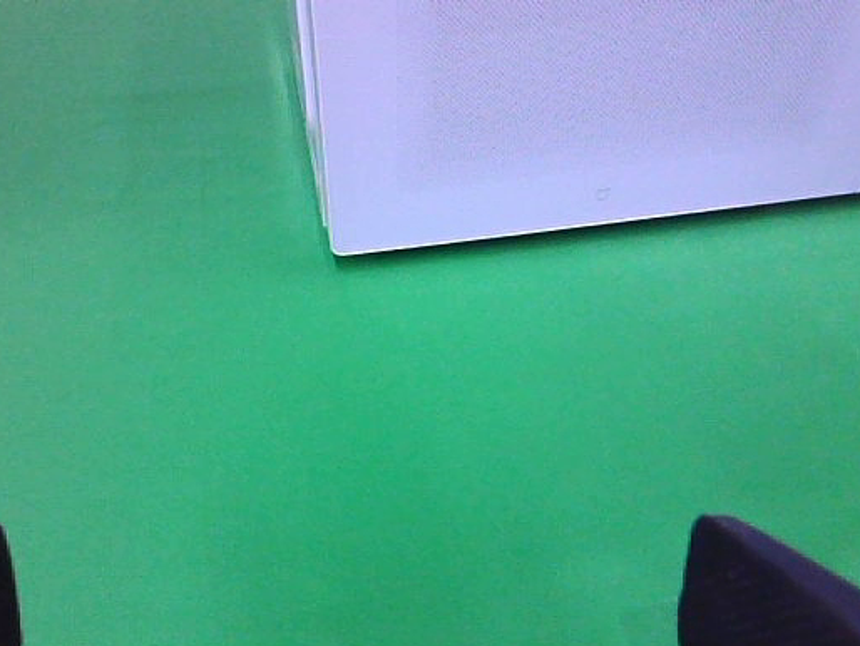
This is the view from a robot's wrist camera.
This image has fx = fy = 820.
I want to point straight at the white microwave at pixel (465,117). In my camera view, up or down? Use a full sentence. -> In the wrist camera image, pointing straight at the white microwave requires the gripper to move up.
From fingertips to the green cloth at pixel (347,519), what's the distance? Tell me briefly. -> Distance from the fingertips to the green cloth: 29.2 cm.
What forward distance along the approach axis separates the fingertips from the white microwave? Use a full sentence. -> Only counting the approach direction, the white microwave is forward of the fingertip plane by 36.6 cm.
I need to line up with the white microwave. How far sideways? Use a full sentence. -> The left/right gap between the gripper fingers and the white microwave measures 6.6 cm to the right.
